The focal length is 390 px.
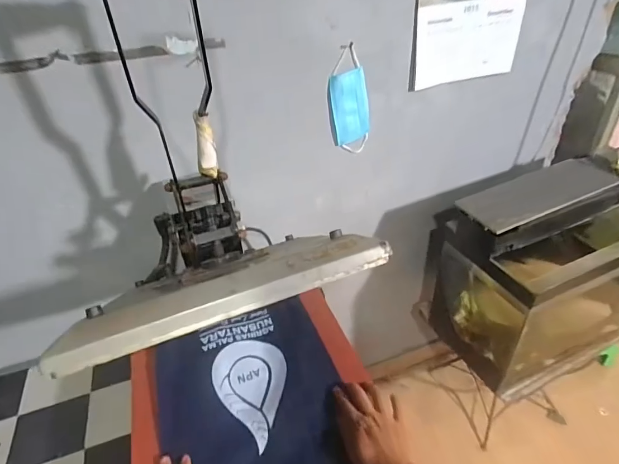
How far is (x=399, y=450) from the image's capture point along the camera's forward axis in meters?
0.529

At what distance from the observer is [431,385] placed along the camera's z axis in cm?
162.8

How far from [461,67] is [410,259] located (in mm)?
1006

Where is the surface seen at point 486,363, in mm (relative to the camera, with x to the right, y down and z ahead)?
(524, 389, 1147)

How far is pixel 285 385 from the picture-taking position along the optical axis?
0.654m

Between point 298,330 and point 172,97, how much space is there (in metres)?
0.545

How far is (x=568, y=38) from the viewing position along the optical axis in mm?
1120

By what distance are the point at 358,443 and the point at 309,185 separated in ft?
2.469

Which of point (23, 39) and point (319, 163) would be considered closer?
point (23, 39)

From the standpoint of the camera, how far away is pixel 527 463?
1.443m

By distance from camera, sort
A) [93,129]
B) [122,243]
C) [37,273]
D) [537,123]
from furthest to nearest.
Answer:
[537,123] → [37,273] → [122,243] → [93,129]

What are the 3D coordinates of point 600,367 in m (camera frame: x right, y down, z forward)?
(1.337, 0.620, 1.789)

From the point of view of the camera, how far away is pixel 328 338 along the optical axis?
2.375 ft

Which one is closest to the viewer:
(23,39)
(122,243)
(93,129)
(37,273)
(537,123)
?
(23,39)

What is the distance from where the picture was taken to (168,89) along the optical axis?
2.594ft

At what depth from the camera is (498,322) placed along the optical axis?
106.9 centimetres

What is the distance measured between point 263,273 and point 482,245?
0.741m

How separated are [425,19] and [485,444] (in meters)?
1.512

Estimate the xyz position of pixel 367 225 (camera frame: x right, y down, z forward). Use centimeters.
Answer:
(17.4, -2.0, 115.0)

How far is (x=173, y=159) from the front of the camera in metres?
0.850

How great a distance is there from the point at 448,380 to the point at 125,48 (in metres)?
1.689

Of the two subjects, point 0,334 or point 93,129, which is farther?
point 0,334
